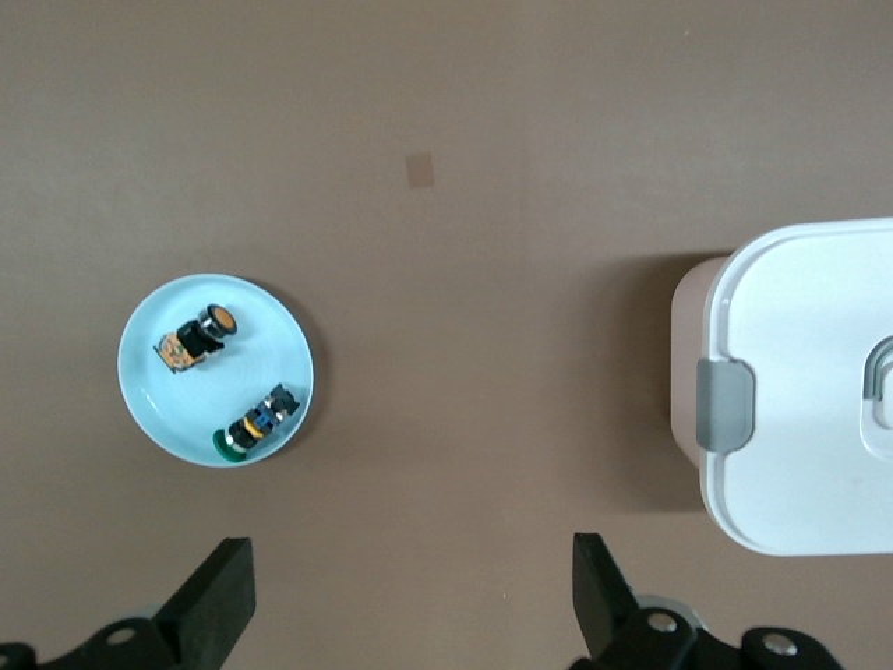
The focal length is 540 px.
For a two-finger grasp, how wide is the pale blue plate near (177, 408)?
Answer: 18.5 centimeters
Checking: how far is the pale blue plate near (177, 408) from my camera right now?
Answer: 52.7 centimeters
